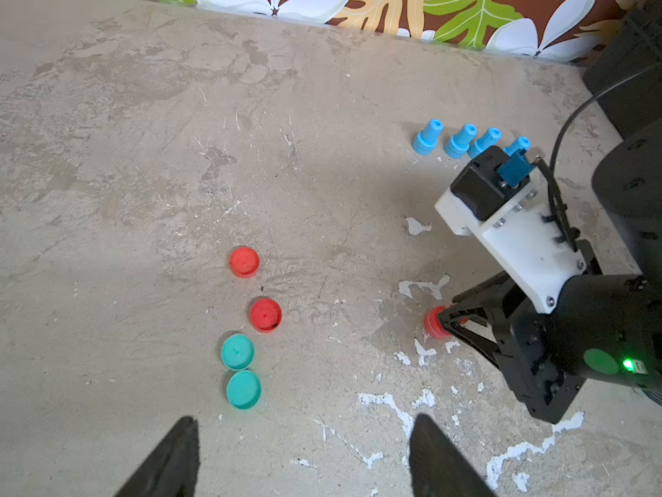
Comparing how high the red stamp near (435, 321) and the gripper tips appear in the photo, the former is higher.
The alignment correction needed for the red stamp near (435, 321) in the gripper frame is 11.5 cm to the right and 11.6 cm down.
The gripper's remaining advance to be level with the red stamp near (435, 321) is 18.6 cm.
